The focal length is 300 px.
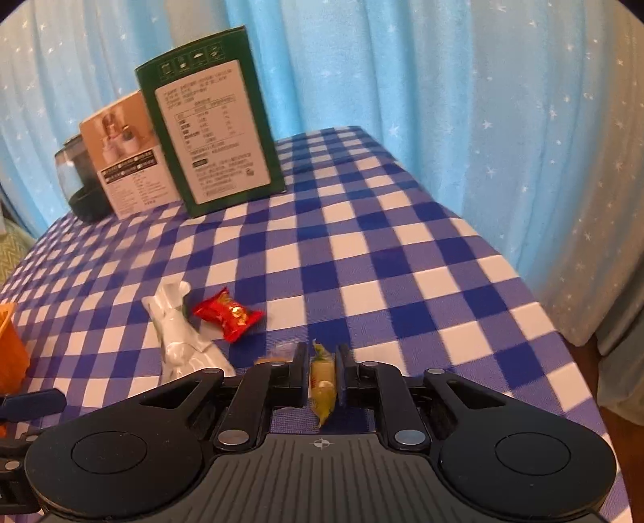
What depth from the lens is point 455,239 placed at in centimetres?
23.4

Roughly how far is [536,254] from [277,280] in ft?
2.667

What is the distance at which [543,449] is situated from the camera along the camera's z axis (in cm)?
4.3

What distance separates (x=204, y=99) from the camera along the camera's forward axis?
0.836 feet

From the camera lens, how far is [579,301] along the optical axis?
2.446ft

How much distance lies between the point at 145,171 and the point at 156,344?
11.45 inches

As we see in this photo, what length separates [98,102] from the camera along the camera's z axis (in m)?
0.530

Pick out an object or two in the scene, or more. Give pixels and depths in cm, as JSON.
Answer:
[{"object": "yellow candy", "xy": [322, 388], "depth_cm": 11.7}, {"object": "desk", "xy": [403, 258], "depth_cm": 23.0}]

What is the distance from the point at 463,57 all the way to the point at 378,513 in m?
0.651

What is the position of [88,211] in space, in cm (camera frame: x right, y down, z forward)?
(-42.0, -12.2, 41.4)

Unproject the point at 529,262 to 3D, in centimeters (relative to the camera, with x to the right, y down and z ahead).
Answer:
(61.1, -4.5, 73.1)

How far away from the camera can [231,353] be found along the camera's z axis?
19.4 cm

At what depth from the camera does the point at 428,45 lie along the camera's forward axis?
0.419 m

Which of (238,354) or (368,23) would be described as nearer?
(238,354)

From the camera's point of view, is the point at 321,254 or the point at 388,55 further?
the point at 388,55

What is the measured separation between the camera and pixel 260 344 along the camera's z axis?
0.196m

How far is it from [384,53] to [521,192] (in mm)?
424

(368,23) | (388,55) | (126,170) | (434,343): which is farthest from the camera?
(388,55)
